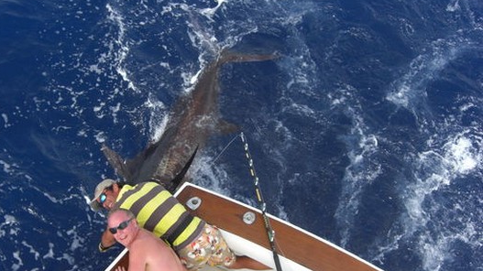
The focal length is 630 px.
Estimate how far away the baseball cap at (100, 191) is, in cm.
460.0
